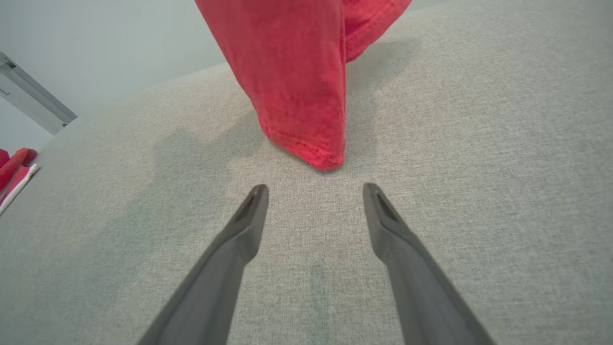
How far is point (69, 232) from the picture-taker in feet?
0.814

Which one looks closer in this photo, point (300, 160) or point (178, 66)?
point (300, 160)

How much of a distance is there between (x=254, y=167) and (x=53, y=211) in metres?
0.281

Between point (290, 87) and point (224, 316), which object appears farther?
point (290, 87)

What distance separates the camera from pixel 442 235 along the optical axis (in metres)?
0.146

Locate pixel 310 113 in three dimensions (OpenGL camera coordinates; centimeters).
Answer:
(0.3, 4.4, -17.8)

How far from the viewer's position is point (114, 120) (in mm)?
393

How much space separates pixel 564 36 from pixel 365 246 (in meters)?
0.289

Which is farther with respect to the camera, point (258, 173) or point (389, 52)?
point (389, 52)

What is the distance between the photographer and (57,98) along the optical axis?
2.730 feet

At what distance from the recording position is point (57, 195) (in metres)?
0.299

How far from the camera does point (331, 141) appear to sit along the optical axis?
183 mm

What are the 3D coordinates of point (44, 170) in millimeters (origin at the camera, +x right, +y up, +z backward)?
(-428, 2, -363)

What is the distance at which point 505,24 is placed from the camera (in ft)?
0.831

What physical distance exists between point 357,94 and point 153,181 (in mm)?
233

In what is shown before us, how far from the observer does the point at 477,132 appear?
17.7 centimetres

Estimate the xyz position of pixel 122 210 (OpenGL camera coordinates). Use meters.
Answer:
(-0.191, -0.039, -0.240)

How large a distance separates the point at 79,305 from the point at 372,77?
13.85 inches

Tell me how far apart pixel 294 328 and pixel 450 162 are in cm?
15.4

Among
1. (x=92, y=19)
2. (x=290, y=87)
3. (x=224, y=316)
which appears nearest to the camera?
(x=224, y=316)

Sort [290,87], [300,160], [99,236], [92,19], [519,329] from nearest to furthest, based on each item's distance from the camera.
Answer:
[519,329] → [290,87] → [300,160] → [99,236] → [92,19]

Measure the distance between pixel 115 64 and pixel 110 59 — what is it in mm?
20

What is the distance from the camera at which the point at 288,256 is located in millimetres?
165
